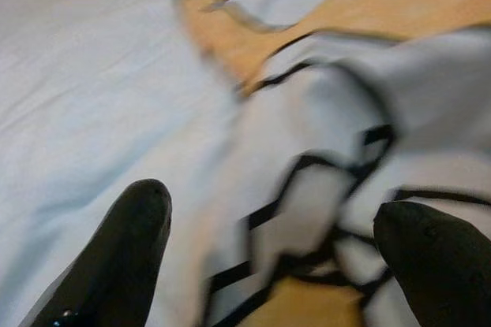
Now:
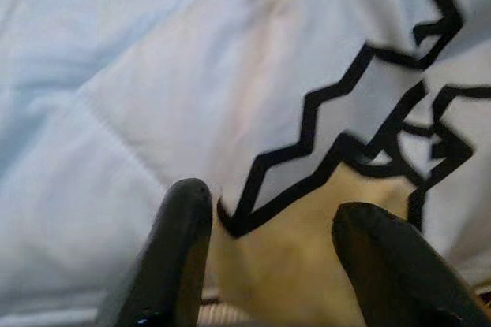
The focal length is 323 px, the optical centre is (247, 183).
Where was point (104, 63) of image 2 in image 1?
[108, 183]
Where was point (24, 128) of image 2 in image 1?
[42, 247]
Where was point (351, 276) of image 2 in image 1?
on the gripper
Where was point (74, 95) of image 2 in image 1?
[83, 214]
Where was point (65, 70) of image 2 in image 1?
[77, 191]
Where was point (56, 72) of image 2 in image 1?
[69, 193]
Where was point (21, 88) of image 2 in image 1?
[41, 209]
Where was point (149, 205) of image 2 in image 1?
hidden
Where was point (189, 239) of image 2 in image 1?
on the gripper
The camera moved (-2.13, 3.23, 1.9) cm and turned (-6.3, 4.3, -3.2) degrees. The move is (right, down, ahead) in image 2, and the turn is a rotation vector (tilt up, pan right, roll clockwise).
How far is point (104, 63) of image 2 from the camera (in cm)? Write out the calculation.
Same point in image 1: (108, 183)
Lens distortion: small
Without the rotation = (108, 183) rotated by (6.3, -4.3, 3.2) degrees = (78, 138)
Parallax in y = 138 - 63 = 75 px
Pixels from centre = 138 - 183 = -45 px
Depth = (focal length · move down - pixels from centre · move ahead) / parallax = (323 · 3.23 - (-45) · 1.9) / 75 = (1043.29 - (-85.5)) / 75 = 1128.79 / 75 = 15.1 cm
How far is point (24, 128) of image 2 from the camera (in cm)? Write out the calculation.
Same point in image 1: (42, 247)
Lens distortion: small
Without the rotation = (42, 247) rotated by (6.3, -4.3, 3.2) degrees = (7, 201)
Parallax in y = 201 - 128 = 73 px
Pixels from centre = 201 - 183 = 18 px
Depth = (focal length · move down - pixels from centre · move ahead) / parallax = (323 · 3.23 - 18 · 1.9) / 73 = (1043.29 - 34.2) / 73 = 1009.09 / 73 = 13.8 cm
